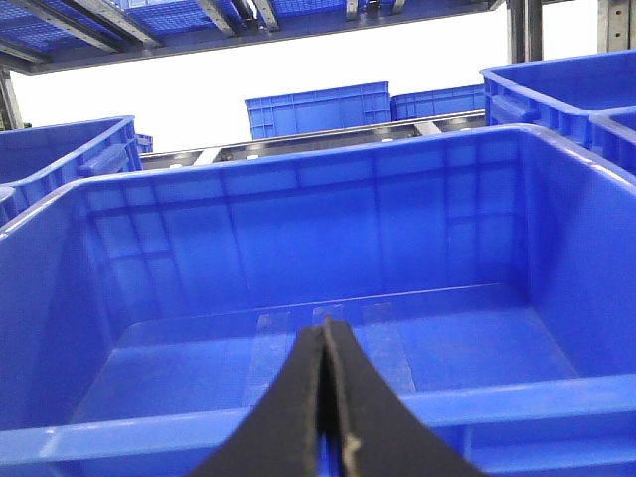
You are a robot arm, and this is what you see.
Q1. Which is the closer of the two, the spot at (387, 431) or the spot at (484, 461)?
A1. Going with the spot at (387, 431).

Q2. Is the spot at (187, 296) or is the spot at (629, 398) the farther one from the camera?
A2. That would be the spot at (187, 296).

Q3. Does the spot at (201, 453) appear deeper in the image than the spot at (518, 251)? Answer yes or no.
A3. No

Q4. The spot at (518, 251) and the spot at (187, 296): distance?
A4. About 329 millimeters, straight-line.

